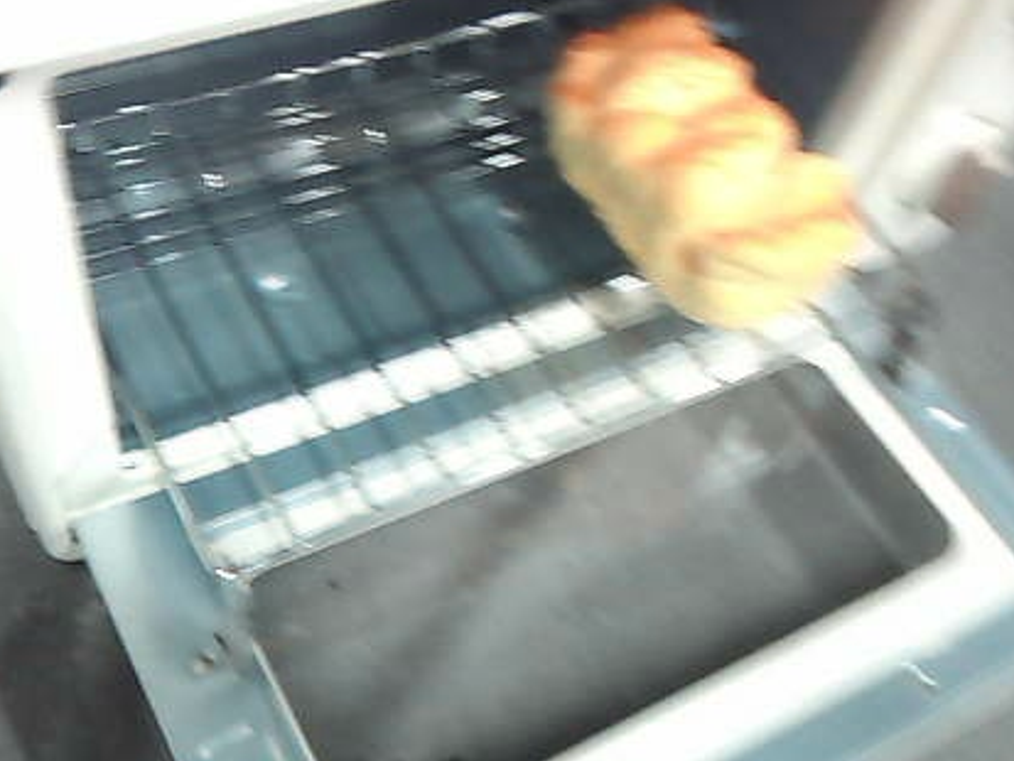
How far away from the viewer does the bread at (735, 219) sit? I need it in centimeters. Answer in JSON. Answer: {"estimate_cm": 33.0}
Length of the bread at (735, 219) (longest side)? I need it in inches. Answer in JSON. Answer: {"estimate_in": 4.6}
